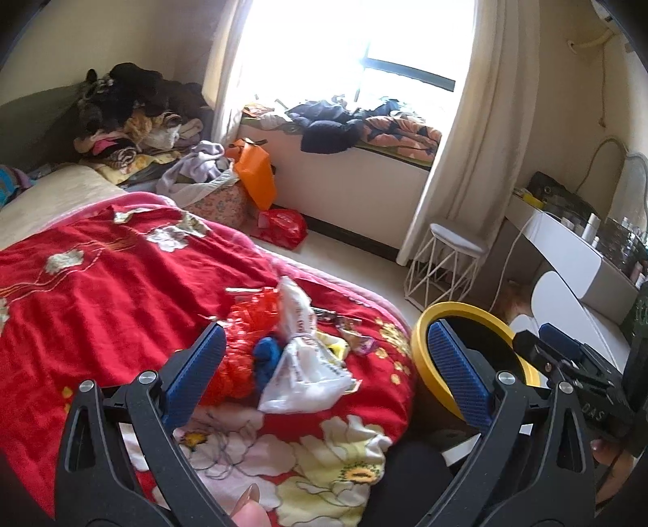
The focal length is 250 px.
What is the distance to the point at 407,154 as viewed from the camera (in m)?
1.329

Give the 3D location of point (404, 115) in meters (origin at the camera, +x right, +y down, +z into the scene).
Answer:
(0.496, -0.880, 1.300)

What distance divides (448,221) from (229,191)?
4.166 ft

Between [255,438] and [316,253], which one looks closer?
[255,438]

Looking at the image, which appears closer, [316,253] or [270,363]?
[270,363]

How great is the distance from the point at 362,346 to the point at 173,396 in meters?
0.280

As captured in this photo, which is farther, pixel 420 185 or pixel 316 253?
pixel 316 253

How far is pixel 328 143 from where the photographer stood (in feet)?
4.701

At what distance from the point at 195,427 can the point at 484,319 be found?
0.510 m

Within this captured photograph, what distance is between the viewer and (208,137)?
1.565 meters

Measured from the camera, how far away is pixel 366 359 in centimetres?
29.7

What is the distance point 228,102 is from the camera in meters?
1.465

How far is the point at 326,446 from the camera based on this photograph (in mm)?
187

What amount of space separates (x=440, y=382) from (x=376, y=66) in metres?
2.375

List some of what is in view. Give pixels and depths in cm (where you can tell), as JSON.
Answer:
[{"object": "white plastic bag", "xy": [302, 365], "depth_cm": 22.0}, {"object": "yellow-rimmed black bin", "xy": [419, 357], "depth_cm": 31.0}, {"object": "red flowered blanket", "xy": [101, 292]}, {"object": "blue scrap", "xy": [267, 353], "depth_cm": 22.7}]

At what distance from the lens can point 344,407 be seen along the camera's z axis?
0.749 ft

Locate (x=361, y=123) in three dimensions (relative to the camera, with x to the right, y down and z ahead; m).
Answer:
(0.225, -0.816, 1.345)

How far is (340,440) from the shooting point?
0.194 m
